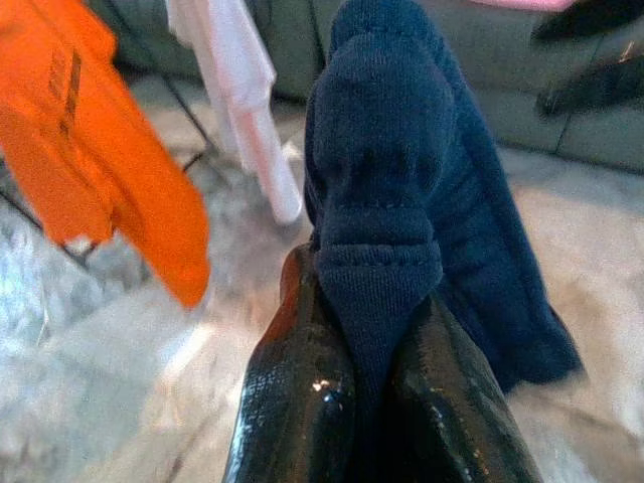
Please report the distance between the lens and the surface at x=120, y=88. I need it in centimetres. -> approx. 79.4 centimeters
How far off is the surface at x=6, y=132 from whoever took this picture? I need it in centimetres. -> approx. 49.6 centimeters
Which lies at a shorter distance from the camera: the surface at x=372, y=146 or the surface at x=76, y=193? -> the surface at x=372, y=146
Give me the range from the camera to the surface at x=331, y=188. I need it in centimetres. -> approx. 7.6 centimeters
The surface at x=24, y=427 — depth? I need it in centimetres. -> approx. 86.8 centimeters
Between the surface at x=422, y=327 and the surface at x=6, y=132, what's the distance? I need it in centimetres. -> approx. 61.2 centimeters
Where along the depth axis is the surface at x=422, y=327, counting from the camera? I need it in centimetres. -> approx. 6.3 centimeters
